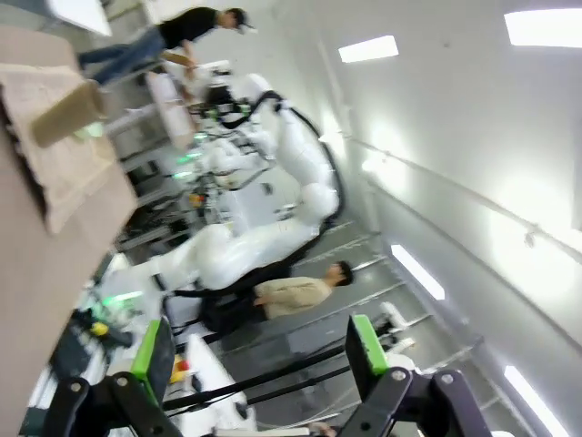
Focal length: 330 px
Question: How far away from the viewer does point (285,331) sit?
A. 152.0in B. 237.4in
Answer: A.

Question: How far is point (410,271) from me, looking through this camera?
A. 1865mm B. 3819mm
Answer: B.

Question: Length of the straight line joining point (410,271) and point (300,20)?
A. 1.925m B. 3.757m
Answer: B.

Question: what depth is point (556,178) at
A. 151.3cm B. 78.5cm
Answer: A.

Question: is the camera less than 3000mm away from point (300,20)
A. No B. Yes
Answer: A.

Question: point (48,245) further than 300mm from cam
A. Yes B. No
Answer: A.

